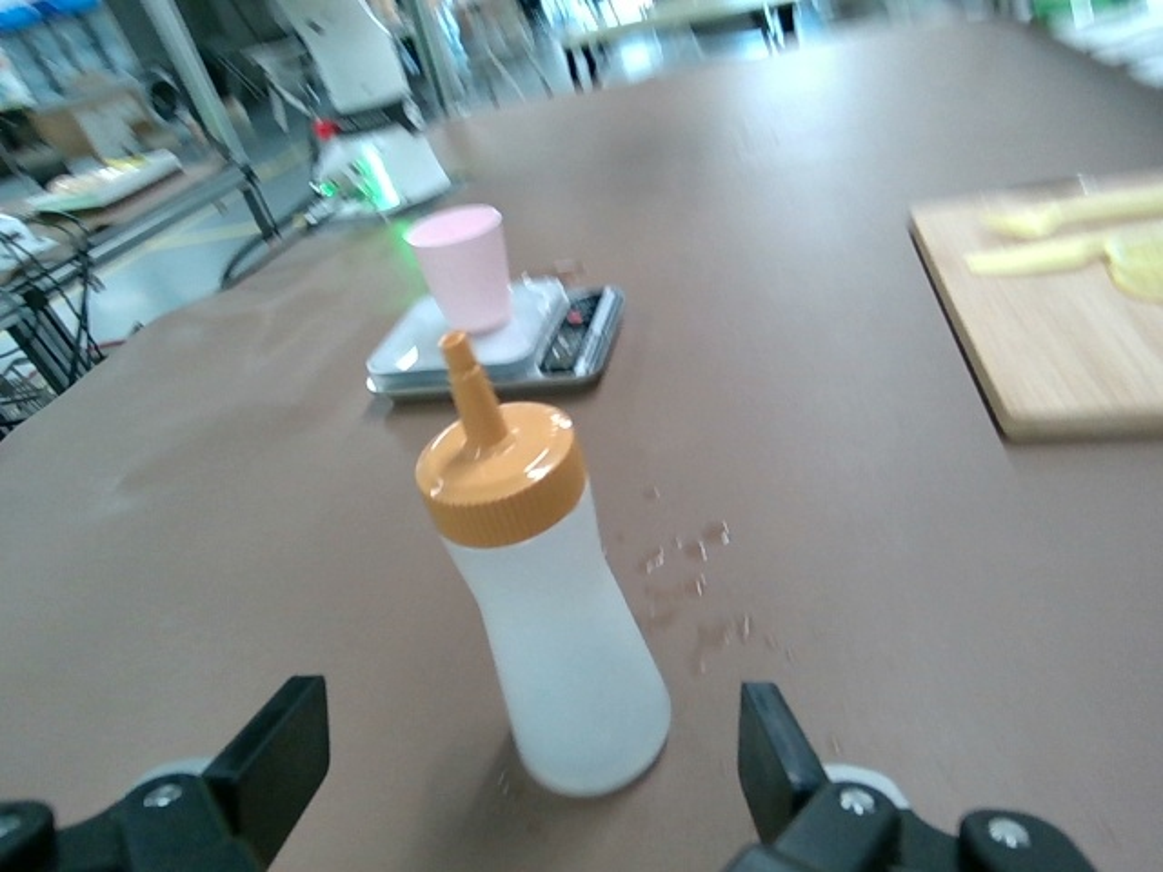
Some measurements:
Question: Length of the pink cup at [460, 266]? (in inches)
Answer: It measures roughly 4.2 in.

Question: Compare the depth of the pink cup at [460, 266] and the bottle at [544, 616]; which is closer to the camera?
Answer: The bottle sits closer.

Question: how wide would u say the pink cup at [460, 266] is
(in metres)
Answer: About 0.064 m across.

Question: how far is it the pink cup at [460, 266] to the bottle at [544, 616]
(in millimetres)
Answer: About 366 mm apart.

